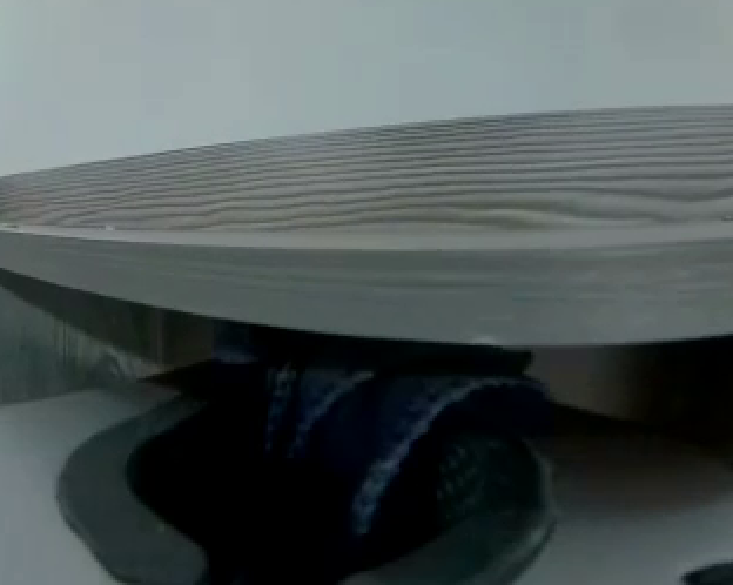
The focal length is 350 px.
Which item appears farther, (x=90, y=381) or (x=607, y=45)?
(x=90, y=381)

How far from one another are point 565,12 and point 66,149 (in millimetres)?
409

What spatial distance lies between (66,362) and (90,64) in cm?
27.7

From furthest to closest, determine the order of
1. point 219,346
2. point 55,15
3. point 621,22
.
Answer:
point 55,15 > point 621,22 > point 219,346

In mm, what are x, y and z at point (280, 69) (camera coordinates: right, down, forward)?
(-51, -134, 182)

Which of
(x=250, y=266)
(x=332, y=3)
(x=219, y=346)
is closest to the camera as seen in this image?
(x=250, y=266)

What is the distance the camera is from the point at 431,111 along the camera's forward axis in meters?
0.17

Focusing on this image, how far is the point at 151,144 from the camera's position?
0.22m

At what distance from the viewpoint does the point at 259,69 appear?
186mm

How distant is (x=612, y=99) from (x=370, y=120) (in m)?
0.13

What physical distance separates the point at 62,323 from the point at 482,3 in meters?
0.29

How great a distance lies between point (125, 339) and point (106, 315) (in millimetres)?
23

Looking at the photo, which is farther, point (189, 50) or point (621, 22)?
point (189, 50)

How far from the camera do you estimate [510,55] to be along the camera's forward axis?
0.15 metres

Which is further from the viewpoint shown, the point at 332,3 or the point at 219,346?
the point at 332,3

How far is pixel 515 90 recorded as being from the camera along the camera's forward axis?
0.506ft

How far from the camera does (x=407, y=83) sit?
166mm

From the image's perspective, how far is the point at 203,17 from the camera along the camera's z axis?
0.19 m

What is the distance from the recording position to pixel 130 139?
22.1 cm

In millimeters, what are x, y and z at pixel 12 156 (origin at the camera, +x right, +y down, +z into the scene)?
(-419, -132, 280)

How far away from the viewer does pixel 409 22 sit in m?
0.16

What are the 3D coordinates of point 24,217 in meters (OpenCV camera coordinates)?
(-0.331, -0.051, 0.252)

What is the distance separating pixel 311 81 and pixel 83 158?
22.7 centimetres
